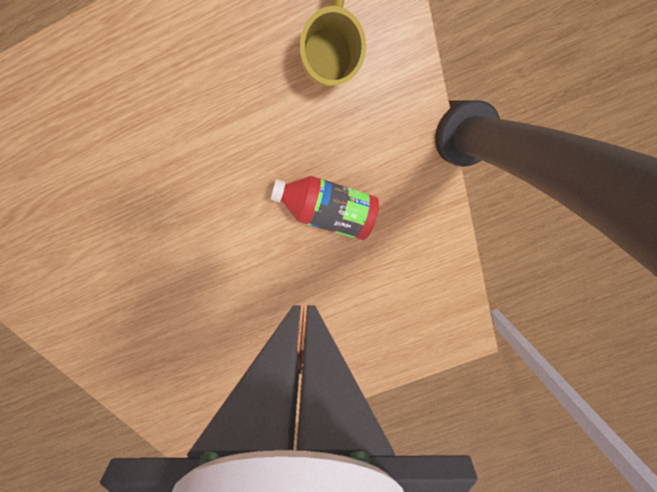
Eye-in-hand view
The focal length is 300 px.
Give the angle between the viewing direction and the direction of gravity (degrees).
27 degrees
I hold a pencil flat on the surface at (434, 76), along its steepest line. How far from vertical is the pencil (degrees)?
90 degrees
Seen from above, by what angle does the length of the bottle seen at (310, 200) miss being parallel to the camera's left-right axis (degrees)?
19 degrees
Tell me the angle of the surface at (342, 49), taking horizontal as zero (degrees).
0 degrees
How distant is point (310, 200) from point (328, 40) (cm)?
20 cm
